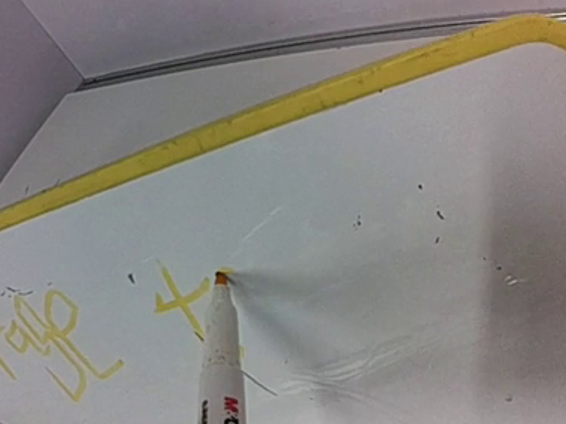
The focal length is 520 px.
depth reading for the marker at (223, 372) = 110 mm
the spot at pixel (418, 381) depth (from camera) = 147 mm
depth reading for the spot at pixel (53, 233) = 145 mm
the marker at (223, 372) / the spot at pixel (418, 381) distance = 68 mm
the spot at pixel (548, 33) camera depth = 99 mm
